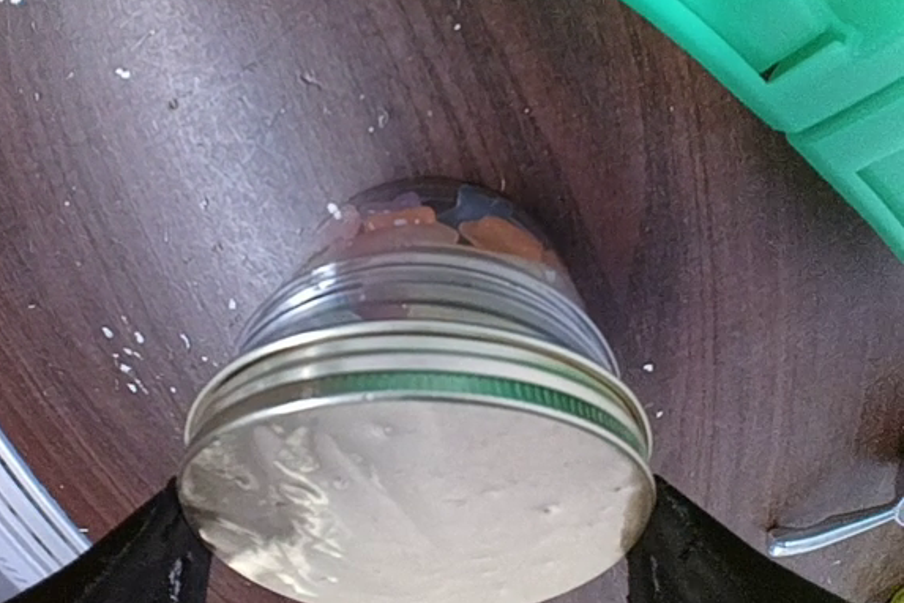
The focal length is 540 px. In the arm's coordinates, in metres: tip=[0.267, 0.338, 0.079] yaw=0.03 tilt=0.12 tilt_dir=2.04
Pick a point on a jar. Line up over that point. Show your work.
Jar: at (422, 436)
Spot straight below the gripper: (415, 515)
Gap right in the picture ≈ 0.002 m
Gap up in the picture ≈ 0.032 m
Picture right, in the arm's axes = (cos(yaw), sin(yaw)) = (cos(0.03), sin(0.03)) = (1.000, 0.030)
Picture up, in the arm's axes = (-sin(yaw), cos(yaw)) = (-0.030, 1.000)
Move = gap right × picture right + gap up × picture up = 0.002 × (1.000, 0.030) + 0.032 × (-0.030, 1.000) = (0.001, 0.032) m
Goal = tip + move = (0.267, 0.338) + (0.001, 0.032) = (0.268, 0.370) m
Length of the move = √(0.001² + 0.032²) = 0.032 m
Lined up already (within 0.02 m)? 0.032 ≥ 0.02, so no
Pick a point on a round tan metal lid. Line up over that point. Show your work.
Round tan metal lid: at (352, 499)
Spot straight below the gripper: (415, 515)
Gap right in the picture ≈ -0.009 m
Gap up in the picture ≈ 0.016 m
Picture right, in the arm's axes = (cos(yaw), sin(yaw)) = (cos(0.03), sin(0.03)) = (1.000, 0.030)
Picture up, in the arm's axes = (-sin(yaw), cos(yaw)) = (-0.030, 1.000)
Move = gap right × picture right + gap up × picture up = -0.009 × (1.000, 0.030) + 0.016 × (-0.030, 1.000) = (-0.009, 0.016) m
Goal = tip + move = (0.267, 0.338) + (-0.009, 0.016) = (0.258, 0.354) m
Length of the move = √((-0.009)² + 0.016²) = 0.018 m
Lined up already (within 0.02 m)? 0.018 < 0.02, so yes
